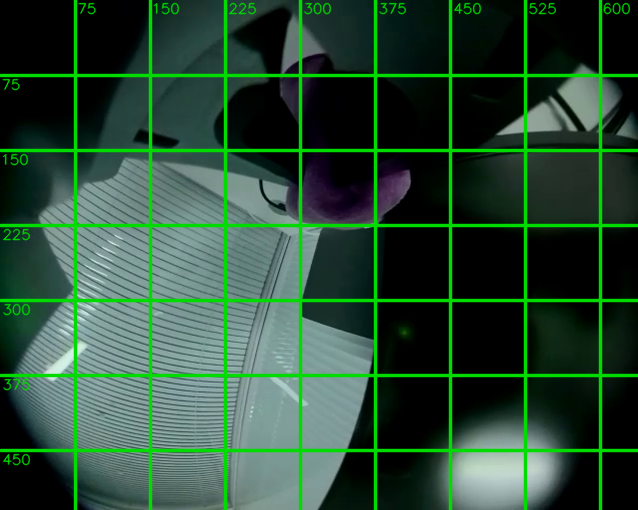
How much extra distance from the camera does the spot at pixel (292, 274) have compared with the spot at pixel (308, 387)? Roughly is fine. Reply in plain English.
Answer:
My estimate is 202 millimetres.
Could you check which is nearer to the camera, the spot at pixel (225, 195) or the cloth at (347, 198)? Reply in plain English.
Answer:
Closer: the cloth at (347, 198)
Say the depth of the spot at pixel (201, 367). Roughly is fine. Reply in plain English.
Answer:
354 millimetres.
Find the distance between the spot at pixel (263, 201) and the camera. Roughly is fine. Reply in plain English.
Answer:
Depth: 386 millimetres.
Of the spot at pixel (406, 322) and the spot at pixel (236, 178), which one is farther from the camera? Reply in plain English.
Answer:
That's the spot at pixel (236, 178).
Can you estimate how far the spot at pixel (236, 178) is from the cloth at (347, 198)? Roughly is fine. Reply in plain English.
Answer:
That's roughly 347 millimetres.
